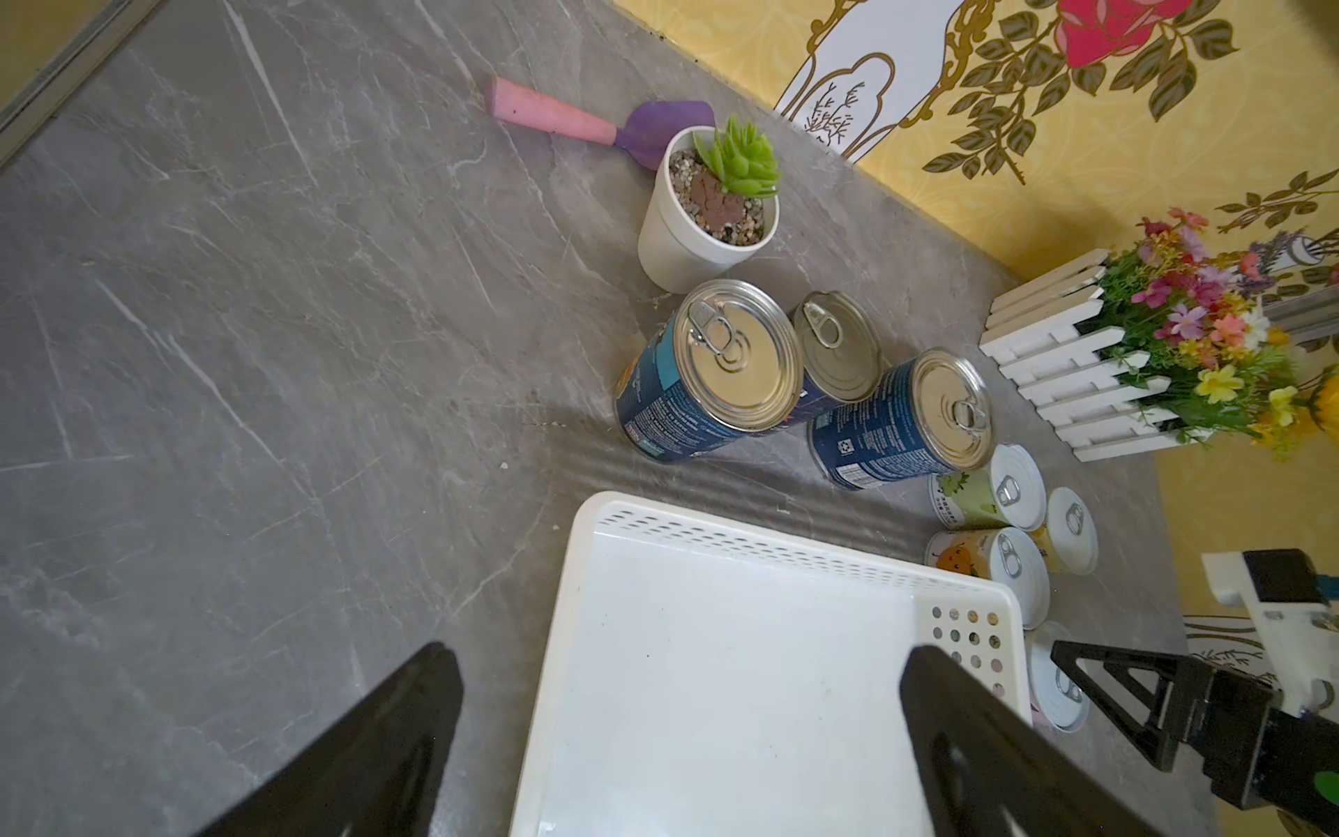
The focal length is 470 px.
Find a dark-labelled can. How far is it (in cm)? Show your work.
Pixel: (708, 388)
Edge pixels: (656, 333), (772, 427)
Size in the image = sqrt((772 - 656)**2 + (427 - 333)**2) = 149 px
Real size ~ 8.2 cm
Distance from the camera = focal length * real size / size in the image = 470 * 8.2 / 149 = 25.9 cm
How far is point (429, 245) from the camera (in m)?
0.318
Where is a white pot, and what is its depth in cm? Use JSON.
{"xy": [681, 254], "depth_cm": 33.3}
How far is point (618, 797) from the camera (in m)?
0.279
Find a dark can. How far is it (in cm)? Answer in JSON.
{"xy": [834, 333], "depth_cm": 30.9}
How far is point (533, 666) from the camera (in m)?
0.280
